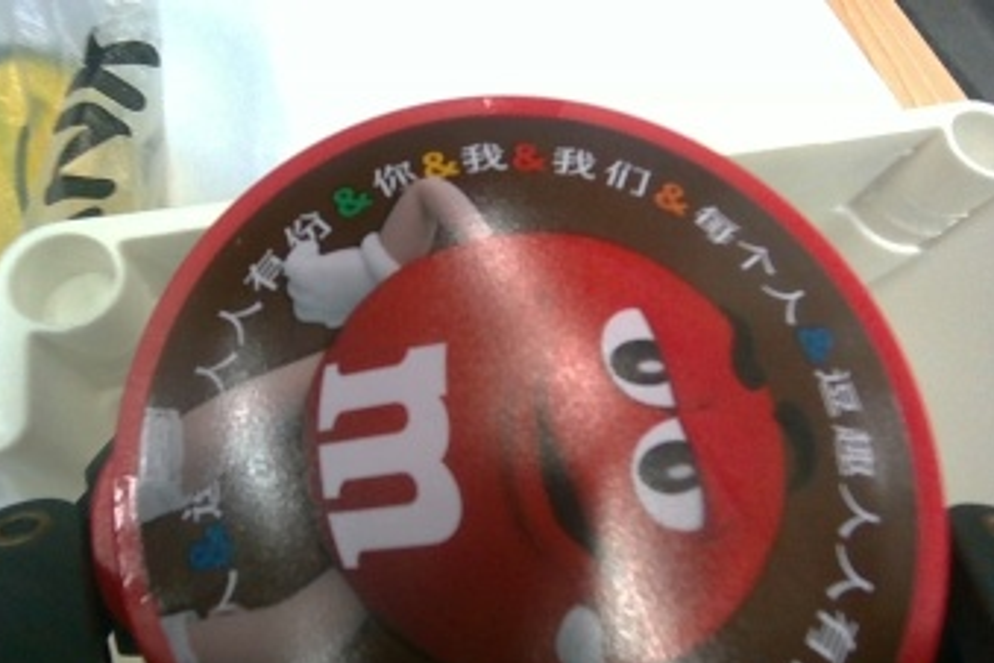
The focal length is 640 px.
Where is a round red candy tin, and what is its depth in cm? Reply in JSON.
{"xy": [523, 462], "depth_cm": 4.3}
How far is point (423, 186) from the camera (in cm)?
4.9
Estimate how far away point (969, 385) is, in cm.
14.1
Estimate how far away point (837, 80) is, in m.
0.241
